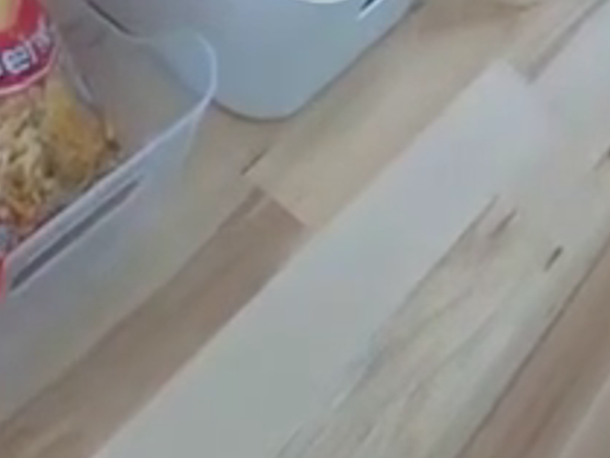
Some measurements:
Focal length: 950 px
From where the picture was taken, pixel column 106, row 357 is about 34.1 centimeters away.
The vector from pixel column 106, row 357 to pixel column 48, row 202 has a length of 6.9 centimeters.
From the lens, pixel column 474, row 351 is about 37.9 centimeters away.
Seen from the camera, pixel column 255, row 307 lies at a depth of 36.6 centimeters.
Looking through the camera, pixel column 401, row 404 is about 35.9 centimeters away.
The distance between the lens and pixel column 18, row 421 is 32.2 centimeters.
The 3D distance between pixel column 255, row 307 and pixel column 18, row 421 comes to 9.3 centimeters.
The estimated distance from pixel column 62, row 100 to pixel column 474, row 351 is 17.9 centimeters.
